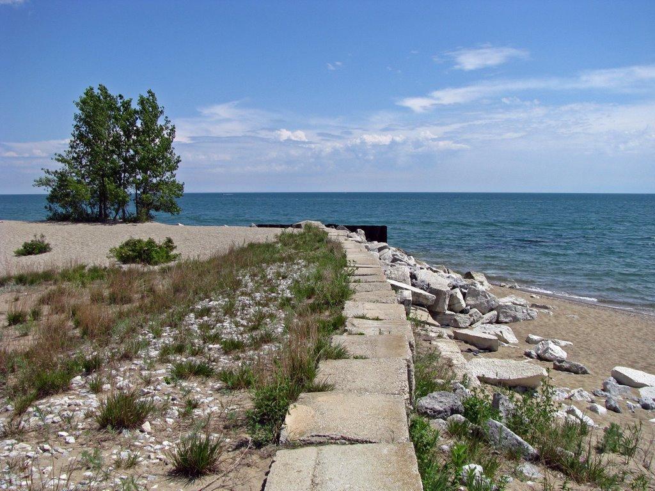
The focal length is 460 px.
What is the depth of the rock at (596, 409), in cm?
536.3
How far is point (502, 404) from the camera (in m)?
4.148
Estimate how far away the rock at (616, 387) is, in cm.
615.2
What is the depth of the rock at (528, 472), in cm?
320.5
